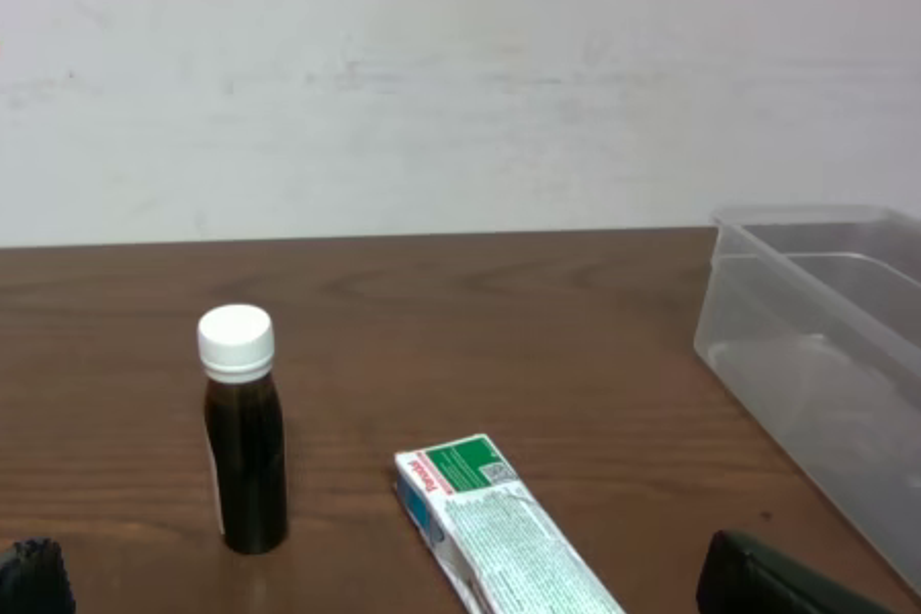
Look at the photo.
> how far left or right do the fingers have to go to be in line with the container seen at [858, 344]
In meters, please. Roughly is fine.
It's 0.23 m to the right.
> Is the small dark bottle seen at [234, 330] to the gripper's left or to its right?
Easy: left.
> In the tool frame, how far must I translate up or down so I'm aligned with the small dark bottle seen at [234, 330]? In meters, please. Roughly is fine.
It's 0.04 m down.
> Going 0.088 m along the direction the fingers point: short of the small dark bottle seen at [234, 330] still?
Yes.
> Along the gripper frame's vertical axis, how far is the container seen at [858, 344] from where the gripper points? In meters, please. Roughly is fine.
It's 0.07 m down.
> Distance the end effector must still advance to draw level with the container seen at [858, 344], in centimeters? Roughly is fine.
21 cm.
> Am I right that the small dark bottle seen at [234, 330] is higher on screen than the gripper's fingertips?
Yes.
